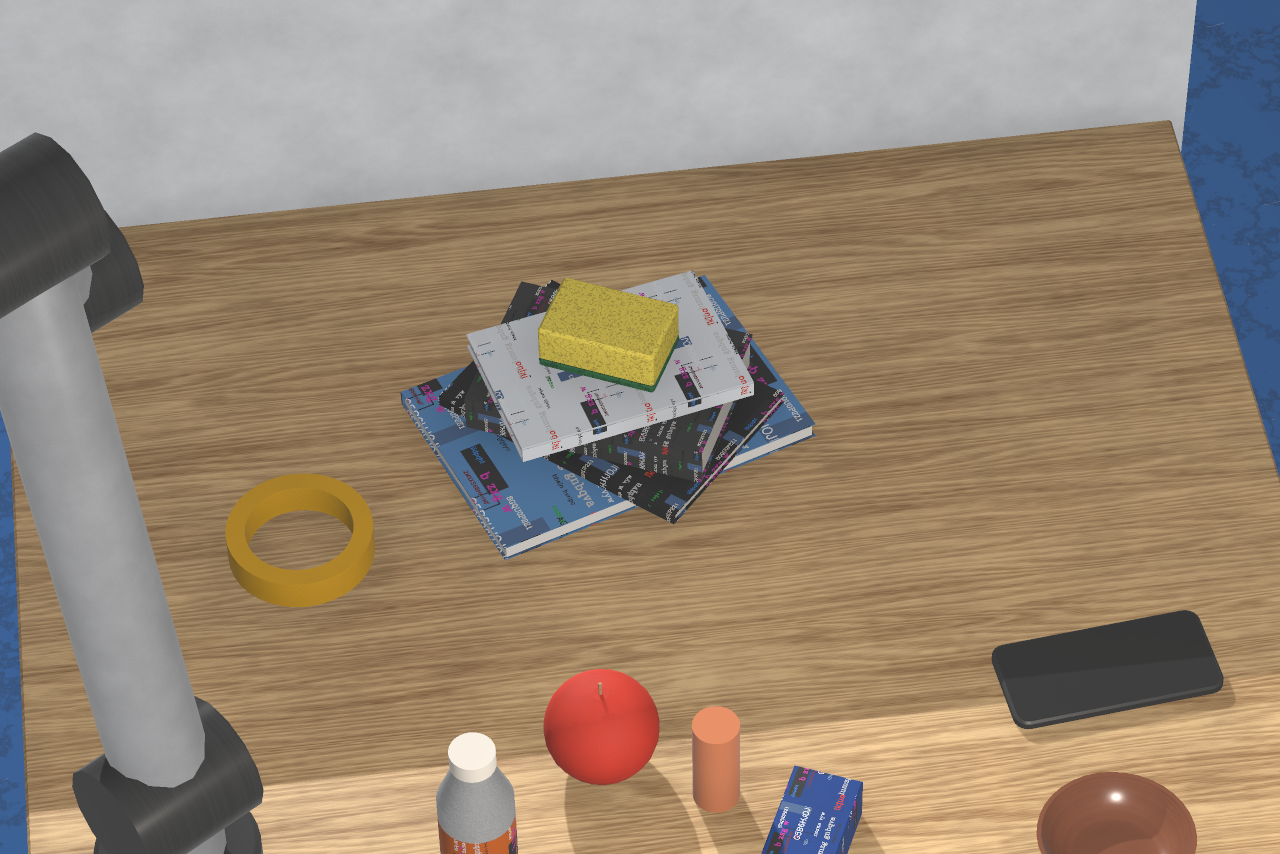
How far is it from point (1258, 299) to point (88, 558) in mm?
2074

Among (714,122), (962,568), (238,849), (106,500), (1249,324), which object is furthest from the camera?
(1249,324)

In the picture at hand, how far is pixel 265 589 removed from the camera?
303.7 cm

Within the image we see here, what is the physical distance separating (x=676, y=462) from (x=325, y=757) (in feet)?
1.09

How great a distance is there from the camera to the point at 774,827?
9.396 feet

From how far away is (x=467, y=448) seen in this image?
3.12 metres

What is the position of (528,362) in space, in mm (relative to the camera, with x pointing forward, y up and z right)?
(3106, 46, -79)

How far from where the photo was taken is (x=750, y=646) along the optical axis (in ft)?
9.89

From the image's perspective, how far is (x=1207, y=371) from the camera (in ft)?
10.43

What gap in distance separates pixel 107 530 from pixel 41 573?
437mm

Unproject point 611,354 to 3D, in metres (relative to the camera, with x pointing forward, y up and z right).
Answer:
(3.069, 0.051, -0.020)

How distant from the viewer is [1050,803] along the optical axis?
2887mm

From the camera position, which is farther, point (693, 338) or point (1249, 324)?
point (1249, 324)

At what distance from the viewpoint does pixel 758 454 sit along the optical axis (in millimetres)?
3128

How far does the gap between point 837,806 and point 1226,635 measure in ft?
1.06

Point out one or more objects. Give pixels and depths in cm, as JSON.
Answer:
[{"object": "phone", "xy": [1107, 669], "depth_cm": 298.4}, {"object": "cylinder", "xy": [716, 759], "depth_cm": 287.5}]

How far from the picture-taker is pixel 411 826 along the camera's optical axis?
9.561ft

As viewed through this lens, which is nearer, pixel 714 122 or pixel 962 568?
pixel 962 568
